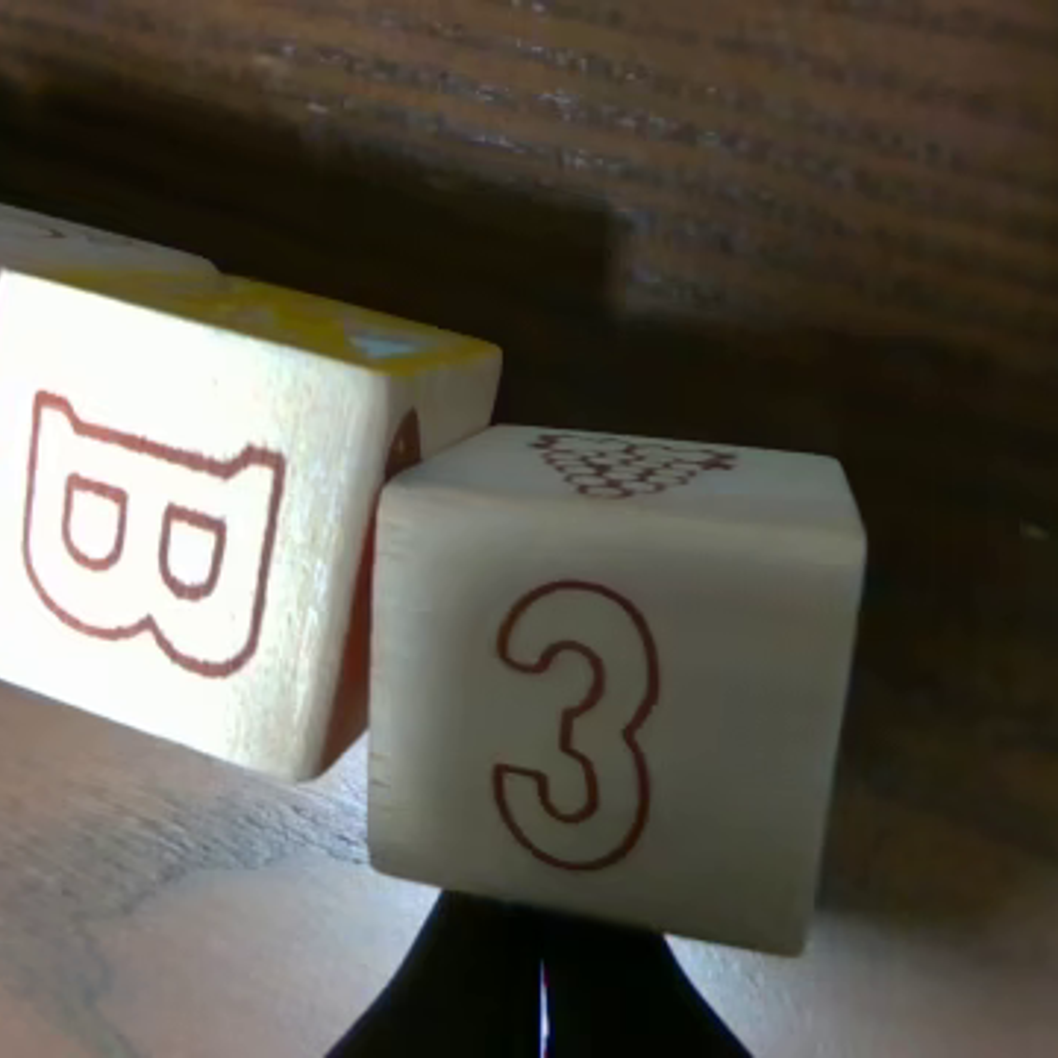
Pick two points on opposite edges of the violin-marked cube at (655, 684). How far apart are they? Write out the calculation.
Real size ~ 3.0 cm
Edge pixels: (373, 647), (842, 710)
Apparent size = sqrt((842 - 373)**2 + (710 - 647)**2) = 473 px
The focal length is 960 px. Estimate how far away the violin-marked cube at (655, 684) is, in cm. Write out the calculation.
Depth = focal length * real size / apparent size = 960 * 3.0 / 473 = 6.1 cm
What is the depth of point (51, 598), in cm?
6.8
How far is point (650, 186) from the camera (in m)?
0.080
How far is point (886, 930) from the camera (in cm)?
9.0
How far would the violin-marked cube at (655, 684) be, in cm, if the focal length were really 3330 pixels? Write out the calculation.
Depth = focal length * real size / apparent size = 3330 * 3.0 / 473 = 21.1 cm
